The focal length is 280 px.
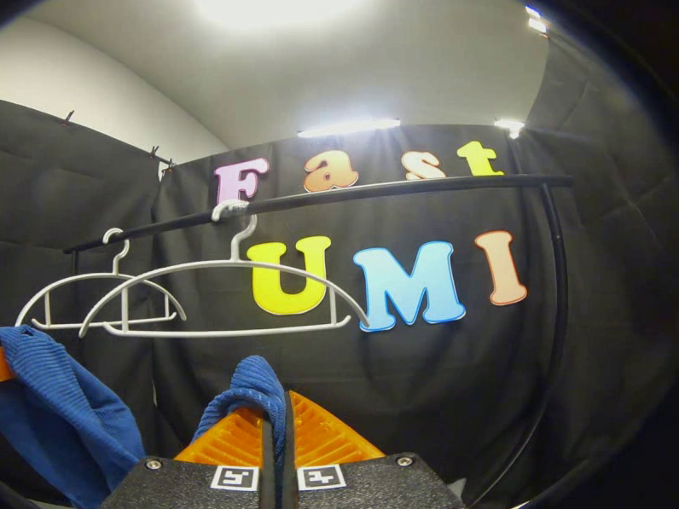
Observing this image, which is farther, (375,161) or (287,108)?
(287,108)

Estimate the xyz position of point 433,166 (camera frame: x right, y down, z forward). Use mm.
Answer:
(415, -416, 1073)

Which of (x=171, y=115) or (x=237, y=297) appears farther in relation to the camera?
(x=171, y=115)

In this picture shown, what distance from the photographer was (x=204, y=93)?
1837mm

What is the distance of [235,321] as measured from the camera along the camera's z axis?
90.9cm

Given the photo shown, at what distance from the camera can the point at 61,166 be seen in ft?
2.03

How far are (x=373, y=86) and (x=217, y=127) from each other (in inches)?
64.84

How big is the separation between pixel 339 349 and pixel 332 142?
98.1cm

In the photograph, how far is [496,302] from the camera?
2.706 ft

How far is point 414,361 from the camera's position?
0.79m

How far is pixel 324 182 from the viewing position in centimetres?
108.7

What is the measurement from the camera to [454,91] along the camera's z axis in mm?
2183

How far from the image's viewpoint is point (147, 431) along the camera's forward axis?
0.69m

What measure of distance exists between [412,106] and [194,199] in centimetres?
248.1

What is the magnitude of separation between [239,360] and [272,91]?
2447mm

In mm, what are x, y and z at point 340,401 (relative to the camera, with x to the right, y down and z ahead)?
(28, 524, 758)

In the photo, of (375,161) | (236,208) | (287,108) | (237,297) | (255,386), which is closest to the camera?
(255,386)

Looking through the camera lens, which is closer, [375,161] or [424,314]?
[424,314]

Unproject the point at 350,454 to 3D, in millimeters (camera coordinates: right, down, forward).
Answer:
(9, 82, 76)

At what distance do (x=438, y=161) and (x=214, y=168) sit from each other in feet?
3.42

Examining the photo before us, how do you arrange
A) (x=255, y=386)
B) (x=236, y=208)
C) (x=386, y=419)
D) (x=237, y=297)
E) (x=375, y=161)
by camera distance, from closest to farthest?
(x=255, y=386), (x=236, y=208), (x=386, y=419), (x=237, y=297), (x=375, y=161)

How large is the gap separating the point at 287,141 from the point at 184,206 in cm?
60.9

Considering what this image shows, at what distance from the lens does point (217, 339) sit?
2.889 feet
